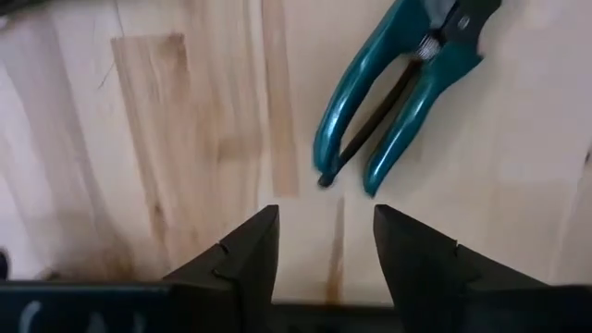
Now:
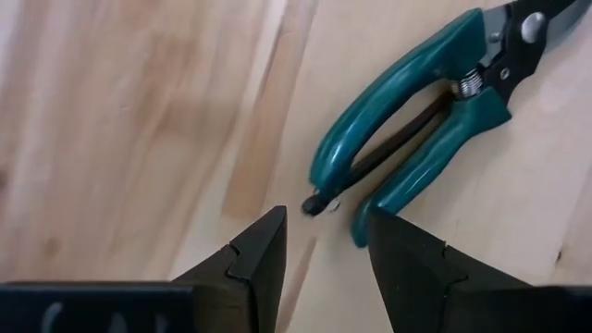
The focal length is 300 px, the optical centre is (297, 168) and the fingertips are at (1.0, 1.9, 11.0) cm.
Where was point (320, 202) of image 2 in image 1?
[328, 178]
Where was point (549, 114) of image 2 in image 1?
[540, 30]
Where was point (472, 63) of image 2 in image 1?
[422, 31]
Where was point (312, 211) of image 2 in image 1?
[325, 184]
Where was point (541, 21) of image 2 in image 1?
out of view
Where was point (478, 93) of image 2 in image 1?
[438, 53]
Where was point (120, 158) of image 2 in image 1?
[206, 183]
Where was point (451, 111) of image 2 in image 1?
[421, 73]
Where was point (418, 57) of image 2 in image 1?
[371, 48]
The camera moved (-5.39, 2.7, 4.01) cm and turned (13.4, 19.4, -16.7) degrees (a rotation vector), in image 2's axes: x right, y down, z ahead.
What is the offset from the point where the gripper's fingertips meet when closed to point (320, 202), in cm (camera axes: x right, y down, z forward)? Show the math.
In image 1: (328, 178)
Lens distortion: small
Without the rotation = (328, 178) rotated by (-13.4, -19.4, 16.7) degrees = (210, 245)
Disparity in x = 210 - 320 = -110 px
Pixels from centre = 210 - 297 = -87 px
Depth = (focal length × move right - pixels from centre × move ahead) / disparity = (300 × (-5.39) - (-87) × 4.01) / (-110) = (-1617 - (-348.87)) / (-110) = -1268.13 / (-110) = 11.5 cm
Right of the camera = (x - centre x) × depth / focal length = (320 - 297) × 11.5 / 300 = 0.9 cm
Down from the camera = (y - centre y) × depth / focal length = (202 - 168) × 11.5 / 300 = 1.3 cm
From the fingertips = (right, down, depth) - fingertips = (0.9, 1.3, 11.5) - (1.0, 1.9, 11.0) = (-0.1, -0.6, 0.5) cm
Between the fingers? maybe
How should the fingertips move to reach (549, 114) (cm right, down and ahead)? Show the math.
In image 1: (540, 30)
Lens distortion: small
Without the rotation = (540, 30) rotated by (-13.4, -19.4, 16.7) degrees = (411, 169)
Disparity in x = 411 - 549 = -138 px
Pixels from centre = 411 - 297 = 114 px
Depth = (focal length × move right - pixels from centre × move ahead) / disparity = (300 × (-5.39) - 114 × 4.01) / (-138) = (-1617 - 457.14) / (-138) = -2074.14 / (-138) = 15.0 cm
Right of the camera ≈ 12.8 cm
Down from the camera ≈ -2.8 cm
From the fingertips = (right, down, depth) - fingertips = (12.8, -2.8, 15.0) - (1.0, 1.9, 11.0) = (11.8, -4.7, 4.0) cm
Between the fingers? no
